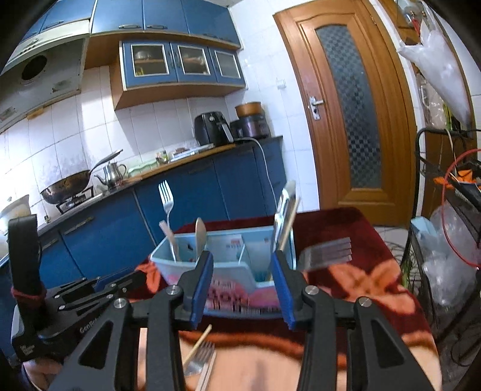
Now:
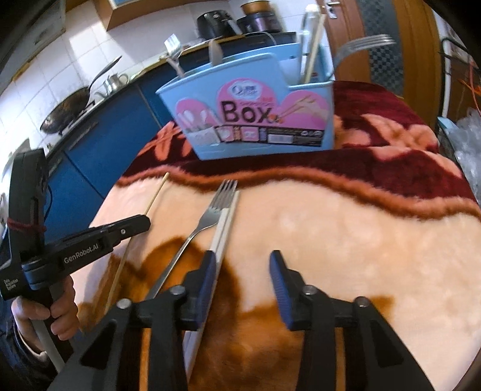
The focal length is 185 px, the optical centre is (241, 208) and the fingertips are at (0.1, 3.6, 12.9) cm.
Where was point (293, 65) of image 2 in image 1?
[266, 249]
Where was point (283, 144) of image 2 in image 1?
[252, 314]
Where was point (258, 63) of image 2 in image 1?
[233, 270]
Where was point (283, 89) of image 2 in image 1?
[252, 287]
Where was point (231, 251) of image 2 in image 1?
out of view
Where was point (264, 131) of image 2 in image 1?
[237, 307]
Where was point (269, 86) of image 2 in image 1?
[241, 284]
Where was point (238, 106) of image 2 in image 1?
[217, 291]
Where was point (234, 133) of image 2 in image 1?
[214, 304]
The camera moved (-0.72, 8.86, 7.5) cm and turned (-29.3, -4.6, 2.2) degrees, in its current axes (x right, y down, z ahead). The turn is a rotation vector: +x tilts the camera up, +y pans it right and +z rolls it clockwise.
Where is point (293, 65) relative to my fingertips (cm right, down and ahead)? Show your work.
In image 1: (266, 249)
Lens distortion: too large to triangulate
Depth by eye: about 15.7 cm
Right of the camera: about 5.9 cm
Down from the camera: about -16.3 cm
Offset = (right, down, depth) - fingertips = (5.9, -16.3, 15.7) - (0.1, 3.6, 12.9) = (5.8, -19.9, 2.8) cm
Between the fingers? no
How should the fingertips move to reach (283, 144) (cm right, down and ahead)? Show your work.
In image 1: (252, 314)
Lens distortion: too large to triangulate
Depth by eye: about 19.3 cm
Right of the camera: about 4.7 cm
Down from the camera: about -7.1 cm
Offset = (right, down, depth) - fingertips = (4.7, -7.1, 19.3) - (0.1, 3.6, 12.9) = (4.6, -10.7, 6.4) cm
Between the fingers? no
